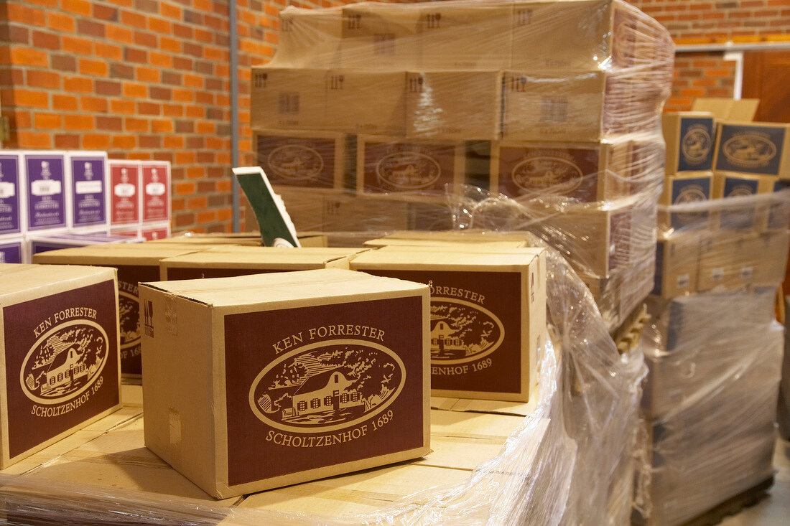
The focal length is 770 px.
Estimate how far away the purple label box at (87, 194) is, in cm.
237.5
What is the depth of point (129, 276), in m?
1.56
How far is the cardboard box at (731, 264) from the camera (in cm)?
343.0
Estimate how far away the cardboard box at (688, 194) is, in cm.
335.7
